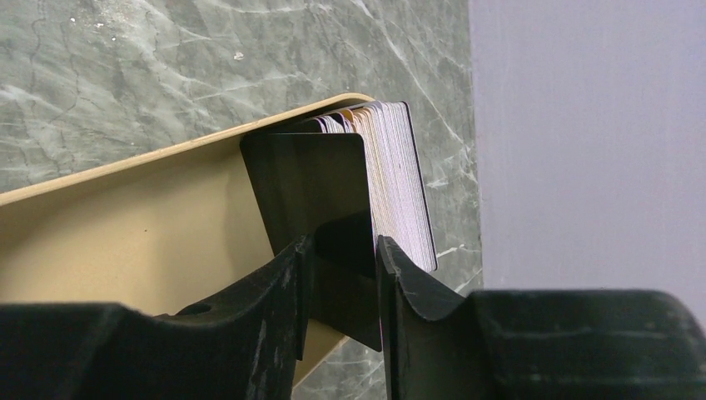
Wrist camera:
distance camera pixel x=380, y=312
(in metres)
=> 0.136 m.
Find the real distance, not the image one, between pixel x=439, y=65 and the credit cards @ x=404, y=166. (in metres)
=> 0.177 m.
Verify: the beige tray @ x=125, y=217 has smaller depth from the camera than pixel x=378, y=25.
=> Yes.
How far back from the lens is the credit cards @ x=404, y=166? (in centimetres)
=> 16.1 cm.
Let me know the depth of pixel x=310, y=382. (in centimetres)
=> 20.2 cm.
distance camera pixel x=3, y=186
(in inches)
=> 4.4 in.
